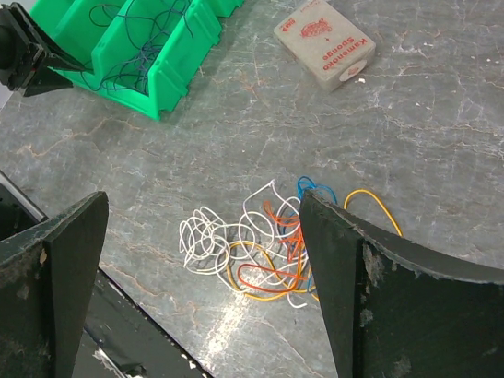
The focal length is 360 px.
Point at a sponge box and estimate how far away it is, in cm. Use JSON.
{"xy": [324, 41], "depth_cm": 41.0}
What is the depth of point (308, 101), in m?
0.42
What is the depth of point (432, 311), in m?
0.06
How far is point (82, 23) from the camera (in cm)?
58.9
